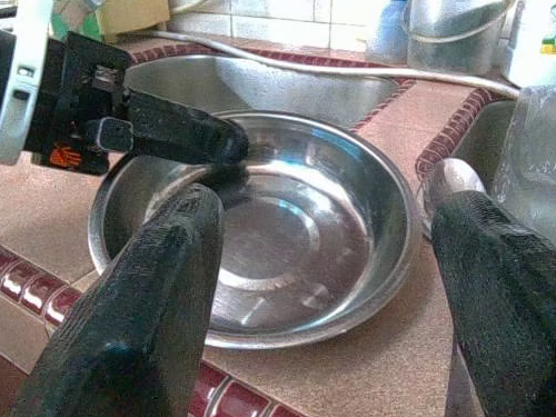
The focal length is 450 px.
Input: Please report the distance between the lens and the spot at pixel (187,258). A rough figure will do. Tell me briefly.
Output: 74 millimetres from the camera.
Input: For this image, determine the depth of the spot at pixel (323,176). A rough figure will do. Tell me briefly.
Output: Depth: 274 millimetres.
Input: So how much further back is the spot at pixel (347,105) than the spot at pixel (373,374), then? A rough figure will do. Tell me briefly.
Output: By about 429 millimetres.
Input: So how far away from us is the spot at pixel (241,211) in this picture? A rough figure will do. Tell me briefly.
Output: Around 263 millimetres.
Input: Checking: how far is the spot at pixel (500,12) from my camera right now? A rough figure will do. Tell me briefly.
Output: 462 millimetres.
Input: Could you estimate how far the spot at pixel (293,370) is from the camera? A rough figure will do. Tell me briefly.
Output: 174 millimetres from the camera.
